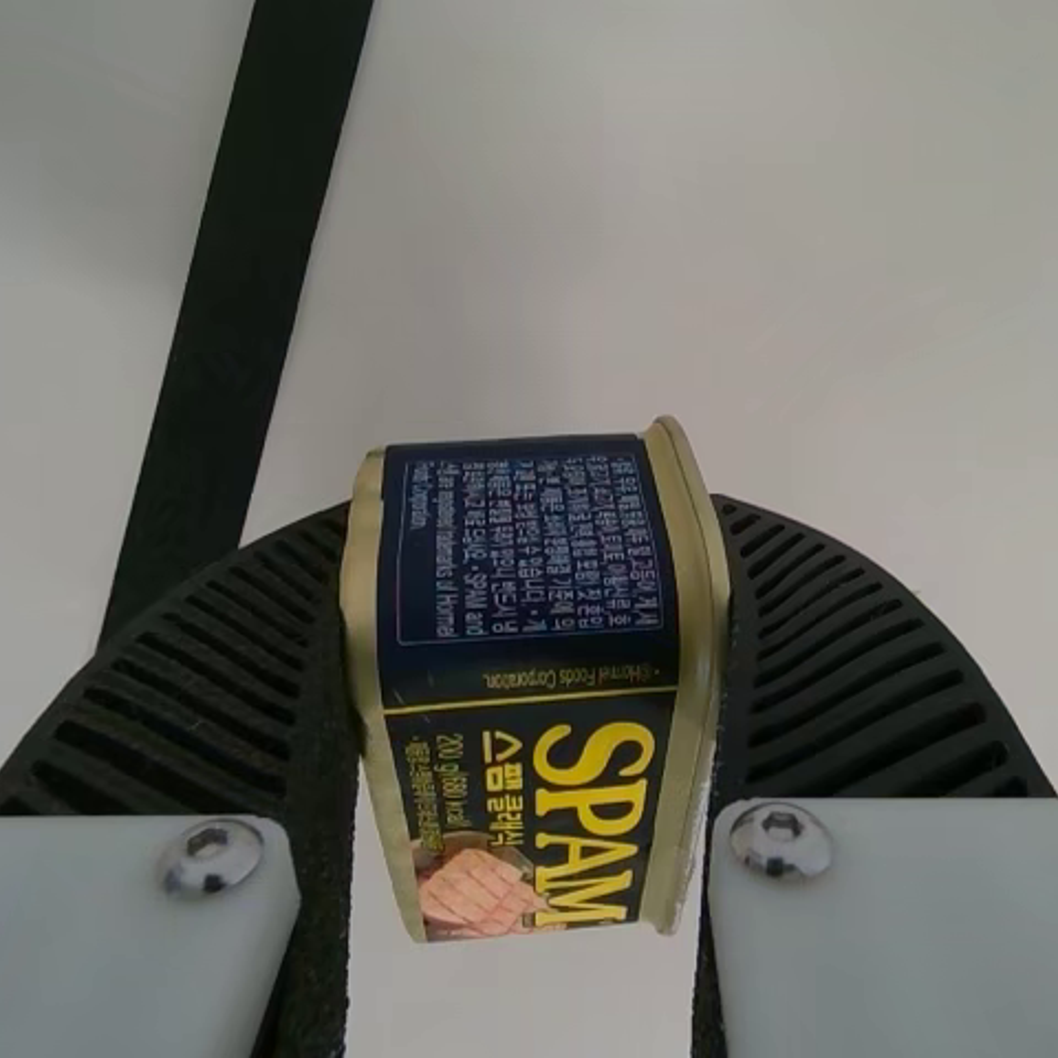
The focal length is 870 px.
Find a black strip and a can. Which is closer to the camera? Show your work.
Black strip: pixel (254, 289), depth ≈ 19.4 cm
Can: pixel (527, 583), depth ≈ 10.2 cm
Depths: 10.2 < 19.4
Closer to the camera: can
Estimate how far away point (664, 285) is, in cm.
22.7
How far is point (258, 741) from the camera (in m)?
0.08
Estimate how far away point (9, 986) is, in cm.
5.2
